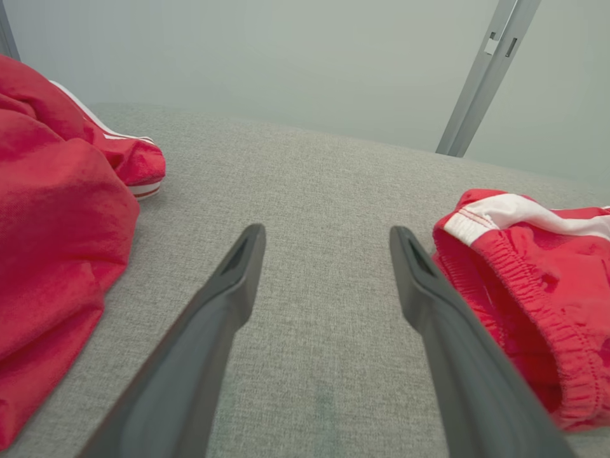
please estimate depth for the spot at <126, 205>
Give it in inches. 7.1 inches
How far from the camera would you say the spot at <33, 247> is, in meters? 0.138 meters
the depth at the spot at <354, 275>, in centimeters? 20.9 centimeters
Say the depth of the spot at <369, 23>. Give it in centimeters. 55.8 centimeters
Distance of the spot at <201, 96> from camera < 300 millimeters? no
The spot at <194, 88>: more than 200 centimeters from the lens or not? no
